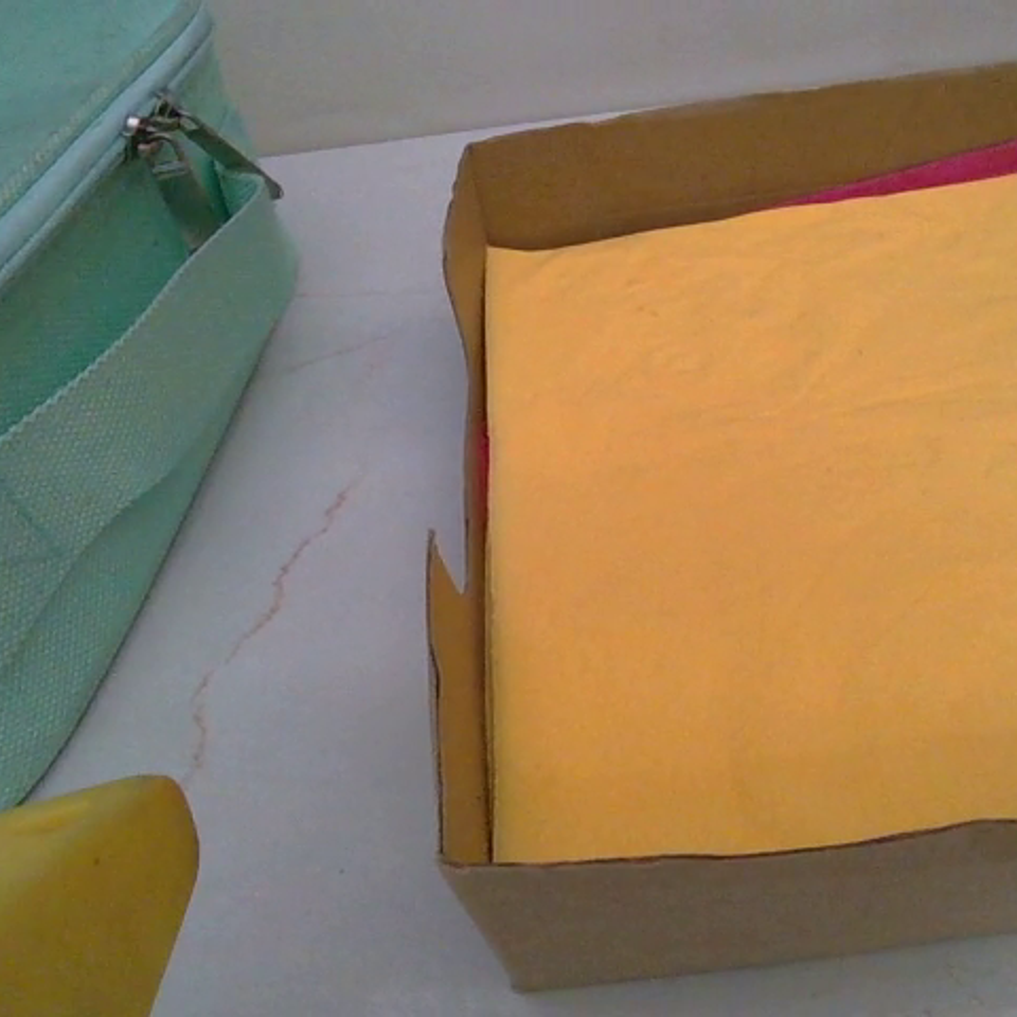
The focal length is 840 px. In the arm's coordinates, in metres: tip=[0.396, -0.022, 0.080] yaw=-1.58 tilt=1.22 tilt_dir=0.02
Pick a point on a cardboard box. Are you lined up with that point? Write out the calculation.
Cardboard box: at (761, 922)
Spot straight below the gripper: (616, 874)
Offset right in the picture ≈ 0.020 m
Offset up in the picture ≈ 0.000 m
Picture right, in the arm's axes = (cos(yaw), sin(yaw)) = (cos(-1.58), sin(-1.58)) = (-0.009, -1.000)
Picture up, in the arm's axes = (-sin(yaw), cos(yaw)) = (1.000, -0.009)
Move = offset right * picture right + offset up * picture up = 0.020 * (-0.009, -1.000) + 0.000 * (1.000, -0.009) = (0.000, -0.020) m
Goal = tip + move = (0.396, -0.022) + (0.000, -0.020) = (0.396, -0.042) m
Length of the move = sqrt(0.000^2 + (-0.020)^2) = 0.02000 m
Lined up (within 0.02 m)? 0.02000 >= 0.02, so no
